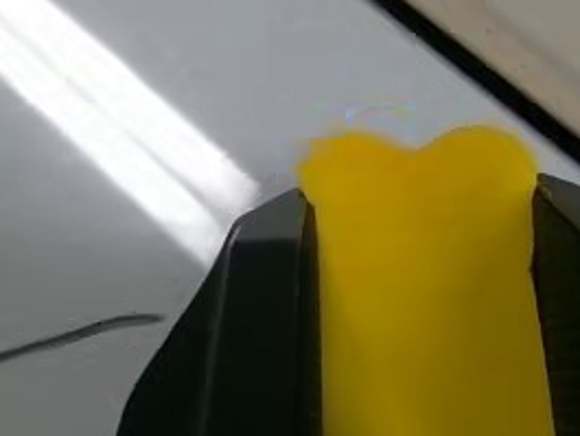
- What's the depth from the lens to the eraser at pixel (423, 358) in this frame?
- ~89 mm
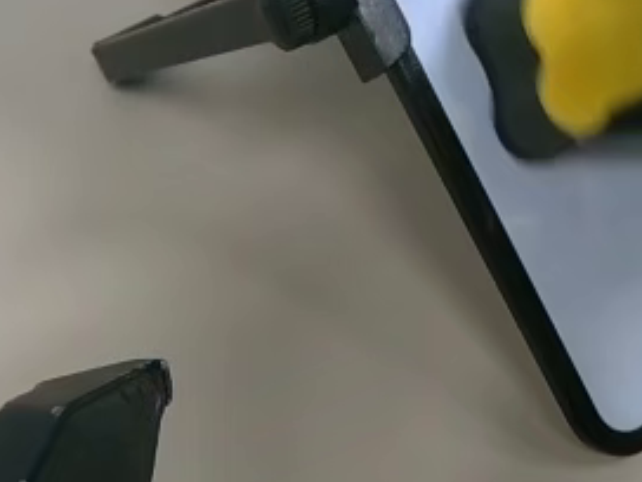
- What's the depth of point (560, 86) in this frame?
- ~157 mm
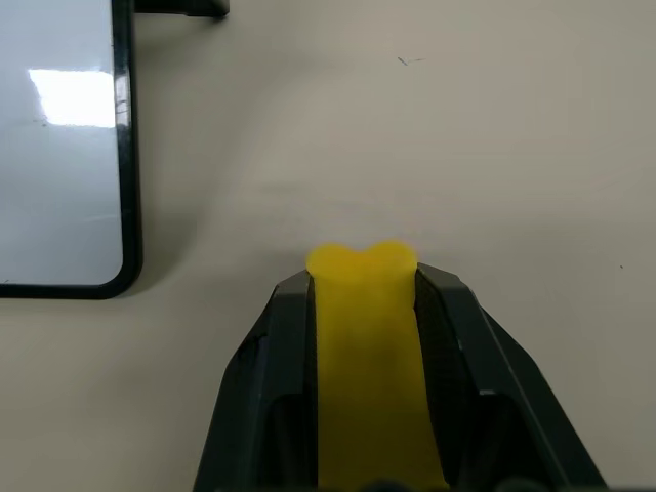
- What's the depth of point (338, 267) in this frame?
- ~95 mm
